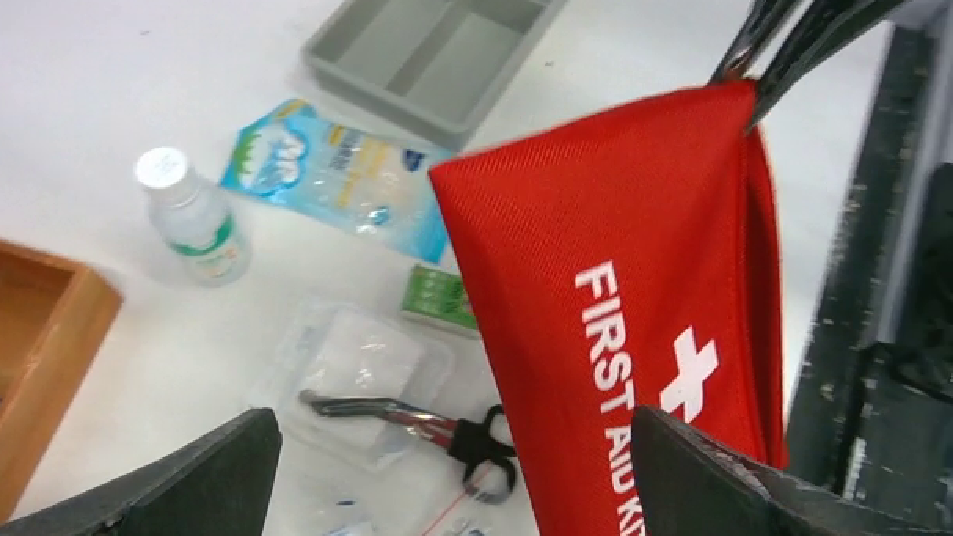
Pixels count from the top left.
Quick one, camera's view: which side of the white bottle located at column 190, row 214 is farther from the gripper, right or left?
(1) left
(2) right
1
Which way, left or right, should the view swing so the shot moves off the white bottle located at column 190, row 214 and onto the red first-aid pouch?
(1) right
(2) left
1
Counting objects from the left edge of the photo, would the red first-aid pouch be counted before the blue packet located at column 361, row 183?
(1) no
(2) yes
1
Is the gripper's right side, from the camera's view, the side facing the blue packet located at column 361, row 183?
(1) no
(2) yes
1
